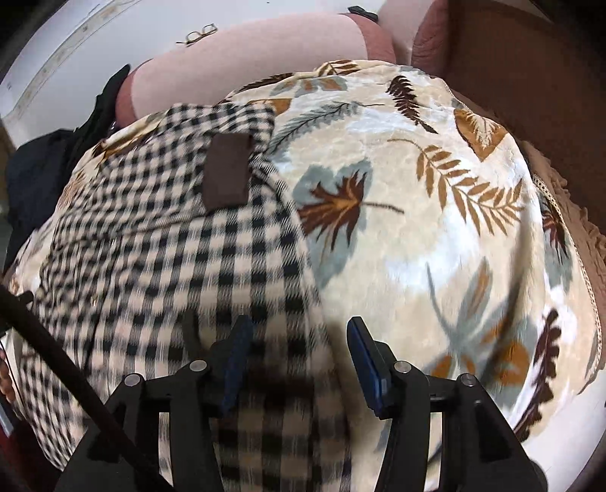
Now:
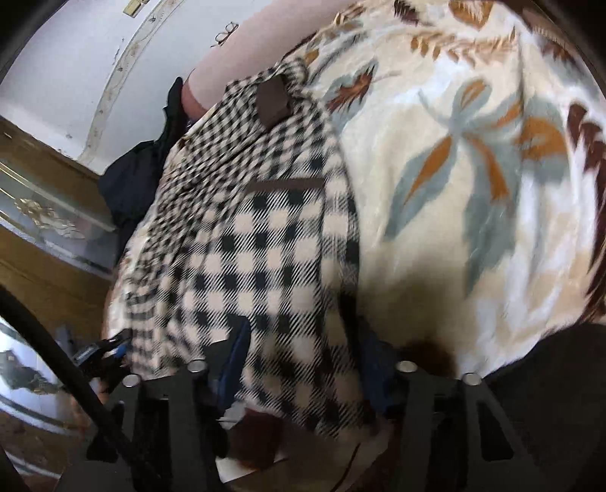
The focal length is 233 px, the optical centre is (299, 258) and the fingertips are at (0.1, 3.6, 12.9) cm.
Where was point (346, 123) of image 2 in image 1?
[331, 278]
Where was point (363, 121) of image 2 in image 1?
[357, 290]
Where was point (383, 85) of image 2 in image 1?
[380, 222]
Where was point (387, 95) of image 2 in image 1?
[389, 253]
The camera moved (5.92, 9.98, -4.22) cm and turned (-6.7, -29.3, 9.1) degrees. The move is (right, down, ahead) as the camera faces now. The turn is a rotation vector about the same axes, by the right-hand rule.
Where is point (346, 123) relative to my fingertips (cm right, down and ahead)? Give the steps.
In image 1: (331, 278)
Lens distortion: significant, but it mostly cancels in the depth
Corrected for the turn = (331, 278) rotated by (6.7, 29.3, -9.1) degrees = (476, 234)
Shift in x = 476 - 346 = 130 px
Pixels from centre = 476 - 299 = 177 px
Depth = (focal length × move right - pixels from centre × move ahead) / shift = (233 × 5.92 - 177 × (-4.22)) / 130 = (1379.36 - (-746.94)) / 130 = 2126.3 / 130 = 16.4 cm
Right of the camera ≈ 3.8 cm
Down from the camera ≈ -11.0 cm
Offset = (right, down, depth) - fingertips = (3.8, -11.0, 16.4) - (0.1, 3.6, 12.9) = (3.7, -14.6, 3.5) cm
Would closing now pinch that exact spot? no
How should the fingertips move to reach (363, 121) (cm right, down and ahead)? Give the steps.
In image 1: (357, 290)
Lens distortion: significant, but it mostly cancels in the depth
Corrected for the turn = (357, 290) rotated by (6.7, 29.3, -9.1) degrees = (521, 244)
Shift in x = 521 - 363 = 158 px
Pixels from centre = 521 - 299 = 222 px
Depth = (focal length × move right - pixels from centre × move ahead) / shift = (233 × 5.92 - 222 × (-4.22)) / 158 = (1379.36 - (-936.84)) / 158 = 2316.2 / 158 = 14.7 cm
Right of the camera ≈ 4.8 cm
Down from the camera ≈ -10.2 cm
Offset = (right, down, depth) - fingertips = (4.8, -10.2, 14.7) - (0.1, 3.6, 12.9) = (4.7, -13.8, 1.8) cm
Would closing now pinch that exact spot? no
